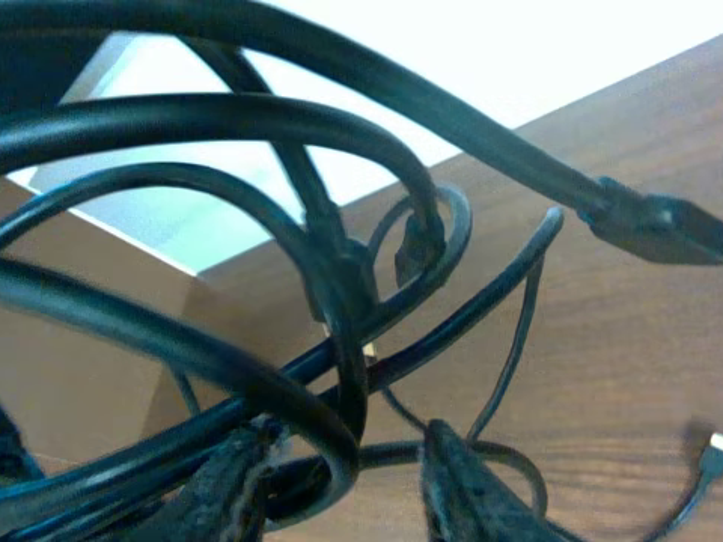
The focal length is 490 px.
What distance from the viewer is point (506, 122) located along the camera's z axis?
610mm

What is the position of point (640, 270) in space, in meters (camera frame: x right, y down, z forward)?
(0.241, -0.001, 0.426)

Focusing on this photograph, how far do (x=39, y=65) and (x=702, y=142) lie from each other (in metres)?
0.936

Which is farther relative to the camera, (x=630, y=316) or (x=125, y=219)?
(x=125, y=219)

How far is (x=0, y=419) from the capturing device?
15.0 cm

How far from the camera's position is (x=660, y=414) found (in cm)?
36.5

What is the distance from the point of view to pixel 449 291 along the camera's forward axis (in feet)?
1.843

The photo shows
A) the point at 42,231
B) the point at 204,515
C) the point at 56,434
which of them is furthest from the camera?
the point at 42,231

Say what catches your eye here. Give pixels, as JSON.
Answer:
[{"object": "black plug", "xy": [655, 226]}]

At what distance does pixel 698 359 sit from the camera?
0.367 meters

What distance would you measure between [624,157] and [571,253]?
11.3 centimetres

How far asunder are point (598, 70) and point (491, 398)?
0.371m

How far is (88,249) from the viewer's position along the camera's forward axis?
92.1 centimetres

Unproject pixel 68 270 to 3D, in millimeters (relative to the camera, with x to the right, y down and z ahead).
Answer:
(-541, -1, 885)

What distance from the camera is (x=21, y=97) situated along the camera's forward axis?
83.9 cm

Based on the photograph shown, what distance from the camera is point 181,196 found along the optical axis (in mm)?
833

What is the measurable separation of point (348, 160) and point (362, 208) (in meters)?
0.084

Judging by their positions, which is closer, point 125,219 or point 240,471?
point 240,471
